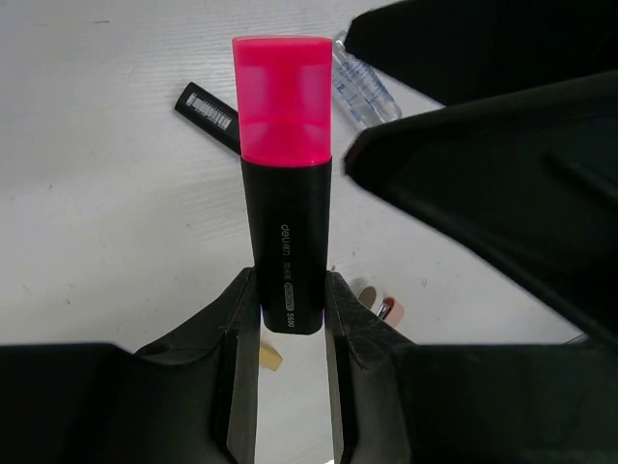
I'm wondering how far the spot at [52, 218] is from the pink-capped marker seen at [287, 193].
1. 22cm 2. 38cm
1
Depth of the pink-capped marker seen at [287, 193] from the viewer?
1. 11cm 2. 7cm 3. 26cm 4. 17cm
1
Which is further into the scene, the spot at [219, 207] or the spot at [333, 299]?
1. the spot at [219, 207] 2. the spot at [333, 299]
1
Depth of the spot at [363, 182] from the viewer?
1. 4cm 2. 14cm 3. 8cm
3
